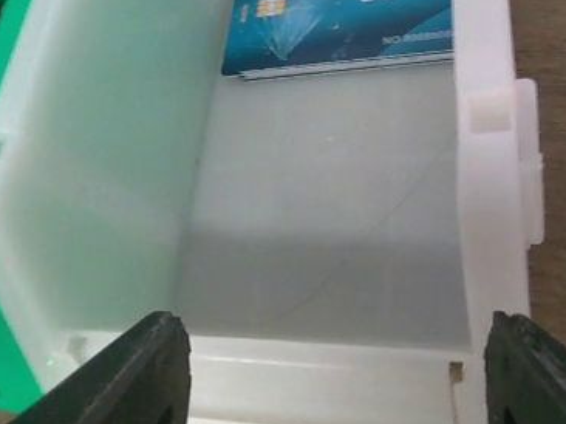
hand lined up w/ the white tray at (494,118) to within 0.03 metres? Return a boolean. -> False
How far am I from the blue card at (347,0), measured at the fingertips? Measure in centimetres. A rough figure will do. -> 15 centimetres.
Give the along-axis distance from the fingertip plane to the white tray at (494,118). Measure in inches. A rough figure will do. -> 1 inch.
